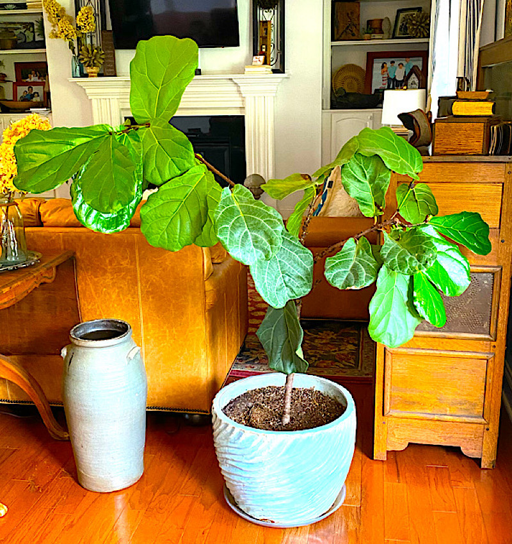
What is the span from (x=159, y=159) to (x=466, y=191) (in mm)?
1076

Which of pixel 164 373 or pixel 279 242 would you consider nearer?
pixel 279 242

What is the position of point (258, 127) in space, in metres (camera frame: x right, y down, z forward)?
(0.02, -1.27, 5.50)

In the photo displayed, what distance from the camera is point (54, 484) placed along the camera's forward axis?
6.83ft

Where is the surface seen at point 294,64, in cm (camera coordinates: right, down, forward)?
(34, -179, 542)

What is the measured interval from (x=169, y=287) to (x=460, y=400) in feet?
3.55

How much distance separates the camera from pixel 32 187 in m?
1.17

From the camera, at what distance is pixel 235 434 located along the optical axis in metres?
1.75

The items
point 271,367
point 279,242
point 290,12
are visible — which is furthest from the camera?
point 290,12

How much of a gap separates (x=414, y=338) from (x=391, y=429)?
34 centimetres

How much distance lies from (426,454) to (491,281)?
2.26 ft

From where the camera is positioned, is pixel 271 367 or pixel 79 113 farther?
pixel 79 113

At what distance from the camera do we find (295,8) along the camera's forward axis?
17.4 feet

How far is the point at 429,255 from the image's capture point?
1.47m

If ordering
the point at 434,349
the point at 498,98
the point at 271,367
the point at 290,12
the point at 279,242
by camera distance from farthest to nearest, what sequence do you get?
1. the point at 290,12
2. the point at 498,98
3. the point at 434,349
4. the point at 271,367
5. the point at 279,242

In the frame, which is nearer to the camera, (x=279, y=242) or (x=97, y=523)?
(x=279, y=242)

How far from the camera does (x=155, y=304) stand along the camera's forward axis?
7.55ft

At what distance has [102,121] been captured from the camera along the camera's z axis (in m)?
5.75

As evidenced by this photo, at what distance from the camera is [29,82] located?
6.38 metres

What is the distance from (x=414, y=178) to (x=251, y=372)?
1.66 m

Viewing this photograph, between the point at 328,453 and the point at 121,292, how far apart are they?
99cm

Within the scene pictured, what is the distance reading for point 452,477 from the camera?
210 centimetres

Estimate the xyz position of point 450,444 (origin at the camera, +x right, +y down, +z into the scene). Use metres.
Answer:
(0.67, 0.59, 2.14)
